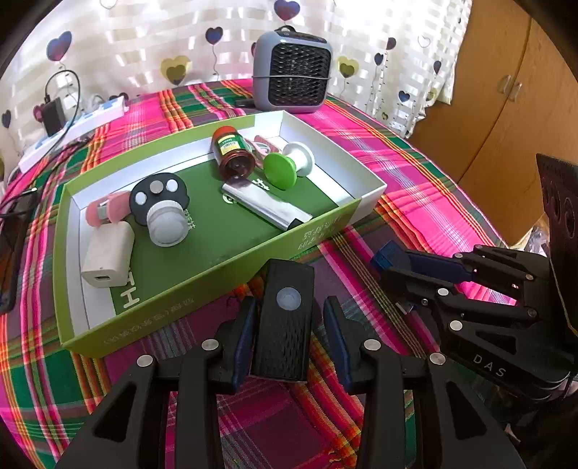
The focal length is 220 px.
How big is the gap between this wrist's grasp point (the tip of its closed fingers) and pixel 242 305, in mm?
34

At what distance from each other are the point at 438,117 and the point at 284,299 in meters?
1.026

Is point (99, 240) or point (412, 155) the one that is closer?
point (99, 240)

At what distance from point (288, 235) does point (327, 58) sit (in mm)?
292

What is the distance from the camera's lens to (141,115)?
0.259 metres

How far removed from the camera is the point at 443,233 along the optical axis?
196 millimetres

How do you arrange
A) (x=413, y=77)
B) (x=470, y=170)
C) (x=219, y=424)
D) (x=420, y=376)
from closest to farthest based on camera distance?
(x=420, y=376) < (x=219, y=424) < (x=413, y=77) < (x=470, y=170)

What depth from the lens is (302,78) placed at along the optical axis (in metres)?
0.246

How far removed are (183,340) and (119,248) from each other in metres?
0.068

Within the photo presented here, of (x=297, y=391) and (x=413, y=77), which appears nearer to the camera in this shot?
(x=297, y=391)

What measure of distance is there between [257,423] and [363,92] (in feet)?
2.679

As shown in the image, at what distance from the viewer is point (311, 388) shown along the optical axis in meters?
0.103

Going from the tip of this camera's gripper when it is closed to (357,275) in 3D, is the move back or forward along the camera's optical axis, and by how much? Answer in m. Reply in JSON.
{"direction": "forward", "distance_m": 0.020}

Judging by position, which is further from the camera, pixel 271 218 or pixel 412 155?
pixel 412 155

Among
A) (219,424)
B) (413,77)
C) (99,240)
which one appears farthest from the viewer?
(413,77)

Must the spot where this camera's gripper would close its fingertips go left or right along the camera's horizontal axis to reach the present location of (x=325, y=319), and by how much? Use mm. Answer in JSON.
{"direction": "right", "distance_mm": 20}

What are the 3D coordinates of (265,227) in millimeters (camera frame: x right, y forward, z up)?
(-16, 159, 12)

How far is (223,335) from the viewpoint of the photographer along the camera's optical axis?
8.4cm

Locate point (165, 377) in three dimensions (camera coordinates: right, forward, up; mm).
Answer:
(-44, 60, -47)

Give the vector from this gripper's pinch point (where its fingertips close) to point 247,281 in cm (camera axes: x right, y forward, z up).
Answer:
(-2.5, 0.3, 1.2)

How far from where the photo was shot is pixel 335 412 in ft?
0.312

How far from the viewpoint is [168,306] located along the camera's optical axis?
0.309 feet

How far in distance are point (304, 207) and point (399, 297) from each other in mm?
100

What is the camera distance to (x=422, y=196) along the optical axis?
22.7 cm

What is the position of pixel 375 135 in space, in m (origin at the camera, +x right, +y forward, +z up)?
(0.139, 0.305, 0.174)

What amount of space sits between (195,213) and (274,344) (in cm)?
11.1

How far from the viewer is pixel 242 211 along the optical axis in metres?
0.164
